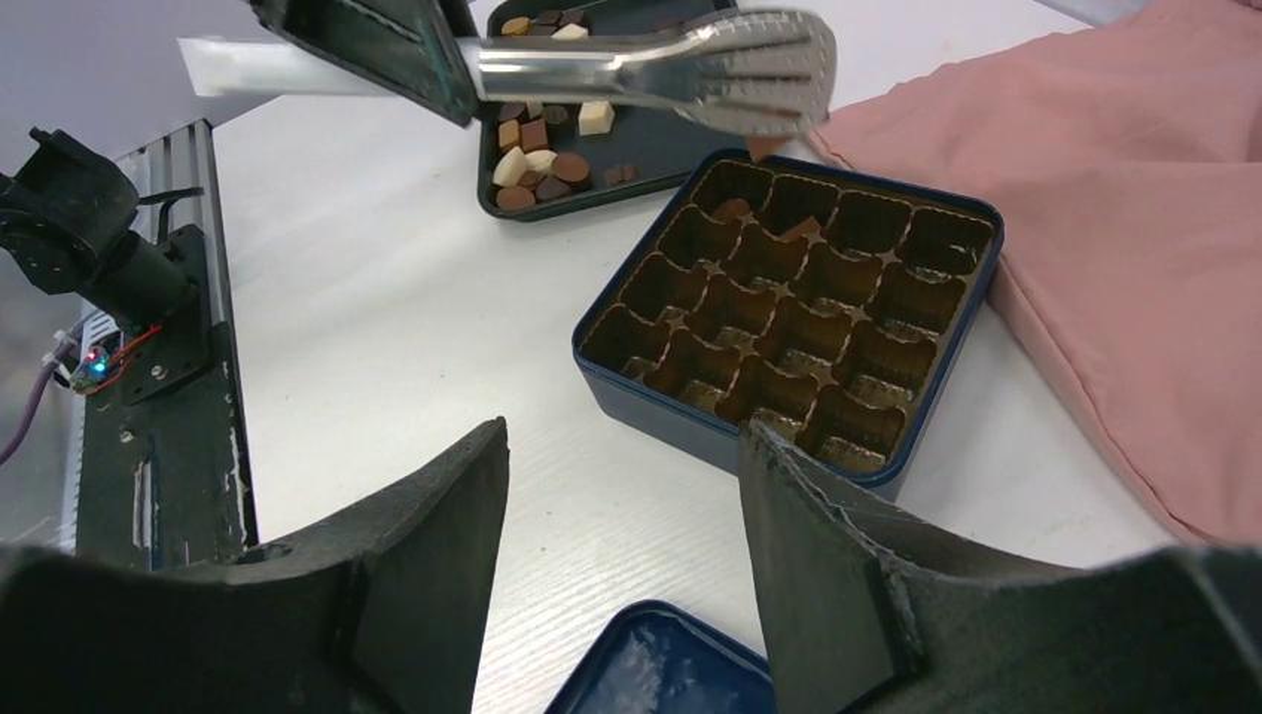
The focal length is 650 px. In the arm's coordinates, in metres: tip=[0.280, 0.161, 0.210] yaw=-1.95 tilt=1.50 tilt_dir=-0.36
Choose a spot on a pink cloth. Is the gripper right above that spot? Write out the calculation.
Pink cloth: at (1093, 127)
Where the gripper would land: (707, 624)
Error right in the picture ≈ 0.254 m
Error up in the picture ≈ 0.264 m
Picture right, in the arm's axes = (cos(yaw), sin(yaw)) = (cos(-1.95), sin(-1.95)) = (-0.370, -0.929)
Picture up, in the arm's axes = (-sin(yaw), cos(yaw)) = (0.929, -0.370)
Move = error right × picture right + error up × picture up = 0.254 × (-0.370, -0.929) + 0.264 × (0.929, -0.370) = (0.151, -0.334) m
Target = tip + move = (0.280, 0.161) + (0.151, -0.334) = (0.431, -0.173) m
Length of the move = √(0.151² + (-0.334)²) = 0.367 m
Lined up (within 0.02 m)? 0.367 ≥ 0.02, so no
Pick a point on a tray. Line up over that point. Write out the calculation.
Tray: at (795, 333)
Where the gripper would land: (707, 624)
Error right in the picture ≈ 0.062 m
Error up in the picture ≈ 0.152 m
Picture right, in the arm's axes = (cos(yaw), sin(yaw)) = (cos(-1.95), sin(-1.95)) = (-0.370, -0.929)
Picture up, in the arm's axes = (-sin(yaw), cos(yaw)) = (0.929, -0.370)
Move = error right × picture right + error up × picture up = 0.062 × (-0.370, -0.929) + 0.152 × (0.929, -0.370) = (0.118, -0.114) m
Target = tip + move = (0.280, 0.161) + (0.118, -0.114) = (0.398, 0.047) m
Length of the move = √(0.118² + (-0.114)²) = 0.164 m
Lined up before the move (within 0.02 m)? 0.164 ≥ 0.02, so no
